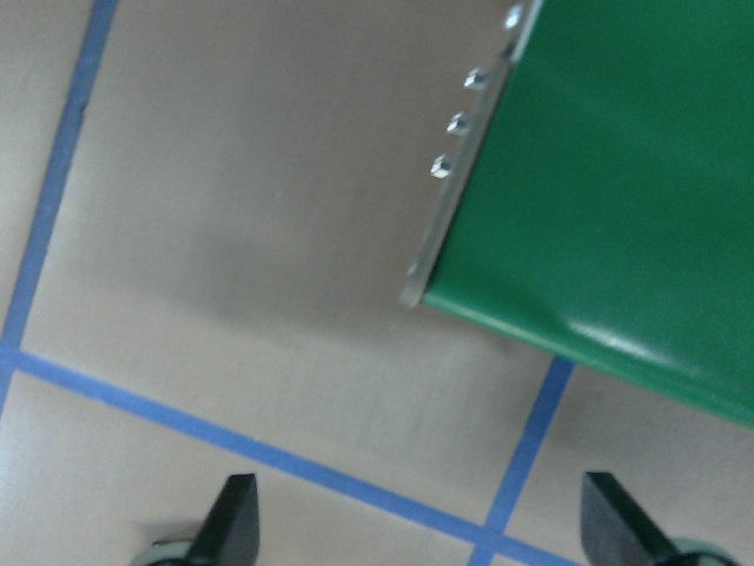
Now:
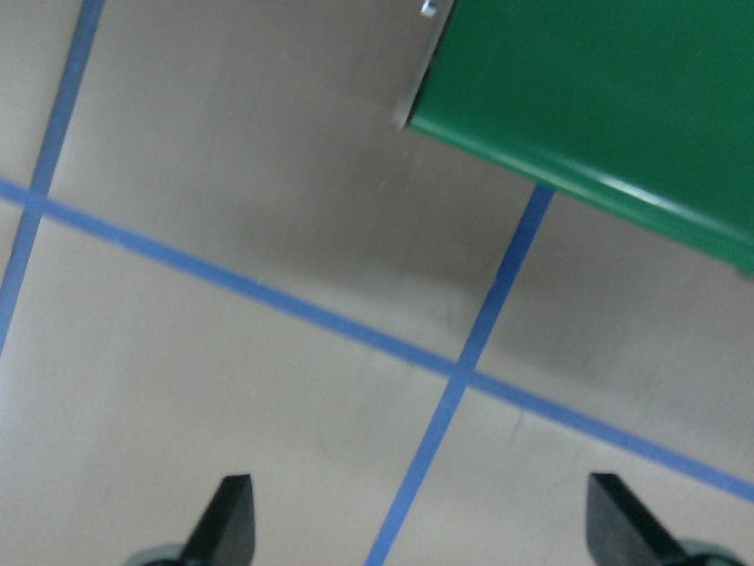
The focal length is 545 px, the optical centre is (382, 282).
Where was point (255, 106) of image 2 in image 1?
[247, 248]
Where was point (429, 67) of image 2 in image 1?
[443, 243]
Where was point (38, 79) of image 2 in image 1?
[10, 224]
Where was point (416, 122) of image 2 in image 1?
[430, 298]
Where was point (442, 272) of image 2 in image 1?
[462, 427]
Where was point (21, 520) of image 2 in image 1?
out of view
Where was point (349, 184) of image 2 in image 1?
[354, 331]
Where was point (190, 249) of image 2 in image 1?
[178, 404]
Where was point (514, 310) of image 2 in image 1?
[546, 468]
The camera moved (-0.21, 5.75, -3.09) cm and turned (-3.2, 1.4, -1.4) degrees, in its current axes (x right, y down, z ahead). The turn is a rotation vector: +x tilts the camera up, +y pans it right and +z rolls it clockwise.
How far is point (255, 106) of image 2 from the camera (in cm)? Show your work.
Same point in image 1: (247, 248)
Lens distortion: small
With the camera's turn undone = (247, 248) rotated by (3.2, -1.4, 1.4) degrees = (233, 213)
Shift in y = 213 - 106 = 107 px
Pixels from centre = 213 - 282 = -69 px
Depth = (focal length * move down - pixels from centre * move ahead) / shift = (545 * 5.75 - (-69) * (-3.09)) / 107 = (3133.75 - 213.21) / 107 = 2920.54 / 107 = 27.3 cm
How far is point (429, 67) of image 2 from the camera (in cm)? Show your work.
Same point in image 1: (443, 243)
Lens distortion: small
With the camera's turn undone = (443, 243) rotated by (3.2, -1.4, 1.4) degrees = (431, 214)
Shift in y = 214 - 67 = 147 px
Pixels from centre = 214 - 282 = -68 px
Depth = (focal length * move down - pixels from centre * move ahead) / shift = (545 * 5.75 - (-68) * (-3.09)) / 147 = (3133.75 - 210.12) / 147 = 2923.63 / 147 = 19.9 cm
